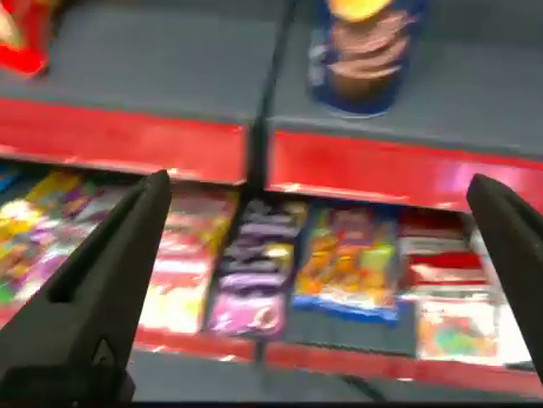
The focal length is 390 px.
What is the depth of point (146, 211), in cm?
10.6
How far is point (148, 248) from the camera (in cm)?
10.8
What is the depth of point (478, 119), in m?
0.267
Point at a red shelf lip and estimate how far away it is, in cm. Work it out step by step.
Location: (7, 127)
Opposite edges: (77, 164), (84, 107)
Size in pixels = sqrt((84 - 77)**2 + (164 - 107)**2) = 57 px
Real size ~ 4.2 cm
Depth = focal length * real size / size in pixels = 390 * 4.2 / 57 = 28.7 cm
